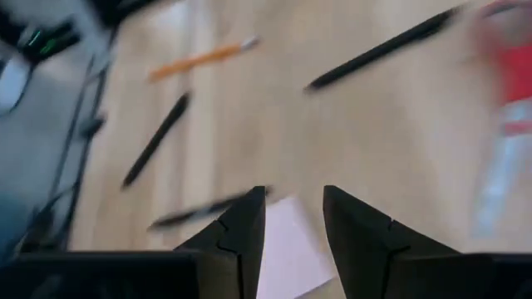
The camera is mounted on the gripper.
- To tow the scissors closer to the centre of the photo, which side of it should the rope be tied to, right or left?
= left
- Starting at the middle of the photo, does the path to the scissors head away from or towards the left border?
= away from
